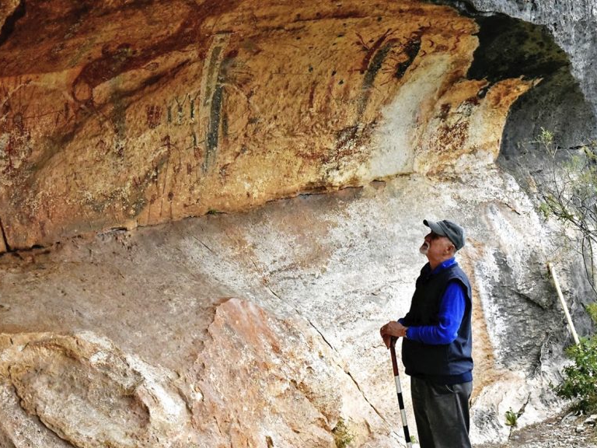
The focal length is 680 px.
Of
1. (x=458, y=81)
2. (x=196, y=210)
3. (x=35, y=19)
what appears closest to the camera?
(x=35, y=19)

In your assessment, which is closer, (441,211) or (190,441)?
(190,441)

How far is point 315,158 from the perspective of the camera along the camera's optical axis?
5.63 metres

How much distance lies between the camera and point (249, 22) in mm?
4286

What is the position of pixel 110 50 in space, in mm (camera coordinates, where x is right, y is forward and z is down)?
(-1093, 4061, -1014)

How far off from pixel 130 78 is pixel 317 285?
2.01 m

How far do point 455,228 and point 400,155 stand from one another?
119 inches

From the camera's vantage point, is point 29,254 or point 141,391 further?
point 29,254

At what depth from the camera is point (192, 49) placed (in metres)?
4.35

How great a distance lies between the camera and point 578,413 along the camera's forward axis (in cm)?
474

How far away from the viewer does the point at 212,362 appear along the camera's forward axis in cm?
400

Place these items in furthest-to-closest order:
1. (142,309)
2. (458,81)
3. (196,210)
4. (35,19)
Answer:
(458,81) → (196,210) → (142,309) → (35,19)

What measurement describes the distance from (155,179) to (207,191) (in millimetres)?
443

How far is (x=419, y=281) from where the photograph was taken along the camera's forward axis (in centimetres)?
345

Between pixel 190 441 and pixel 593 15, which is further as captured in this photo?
pixel 593 15

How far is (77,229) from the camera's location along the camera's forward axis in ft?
14.7

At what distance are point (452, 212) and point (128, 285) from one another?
3283 mm

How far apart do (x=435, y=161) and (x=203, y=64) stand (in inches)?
111

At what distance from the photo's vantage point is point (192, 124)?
479 cm

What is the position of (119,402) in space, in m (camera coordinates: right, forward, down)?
(-0.92, 3.57, 0.92)

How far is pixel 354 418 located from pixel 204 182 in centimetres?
198

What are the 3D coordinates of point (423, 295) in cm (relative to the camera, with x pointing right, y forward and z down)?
(62, 335, 35)

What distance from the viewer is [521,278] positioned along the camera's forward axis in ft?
20.3
